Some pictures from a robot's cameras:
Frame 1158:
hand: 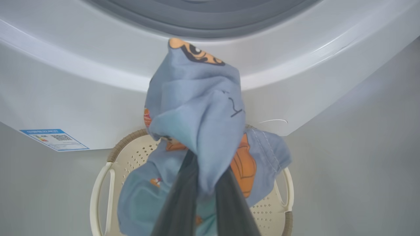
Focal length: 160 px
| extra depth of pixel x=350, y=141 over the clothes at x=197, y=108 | 42.1cm |
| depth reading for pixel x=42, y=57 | 14.8cm |
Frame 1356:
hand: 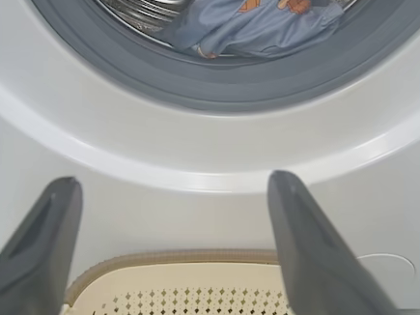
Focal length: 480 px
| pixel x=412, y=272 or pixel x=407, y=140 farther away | pixel x=412, y=272 |
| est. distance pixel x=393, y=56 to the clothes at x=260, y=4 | 11.5cm |
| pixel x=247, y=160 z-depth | 42.2cm |
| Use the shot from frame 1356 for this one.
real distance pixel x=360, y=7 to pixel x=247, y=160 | 15.9cm |
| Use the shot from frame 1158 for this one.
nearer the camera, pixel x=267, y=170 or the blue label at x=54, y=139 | pixel x=267, y=170 |
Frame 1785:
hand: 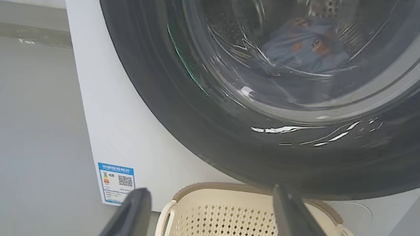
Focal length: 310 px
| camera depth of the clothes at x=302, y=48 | 47.3cm |
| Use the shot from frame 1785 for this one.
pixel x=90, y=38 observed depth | 42.5cm |
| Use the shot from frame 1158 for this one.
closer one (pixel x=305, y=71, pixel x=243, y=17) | pixel x=243, y=17 |
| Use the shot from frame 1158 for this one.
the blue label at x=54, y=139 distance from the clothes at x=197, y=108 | 35.9cm |
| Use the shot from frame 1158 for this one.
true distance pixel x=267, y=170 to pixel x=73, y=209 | 40.4cm |
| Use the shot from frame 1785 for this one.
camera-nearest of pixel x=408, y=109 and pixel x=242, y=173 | pixel x=408, y=109 |
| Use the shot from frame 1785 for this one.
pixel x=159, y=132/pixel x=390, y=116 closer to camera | pixel x=390, y=116 |
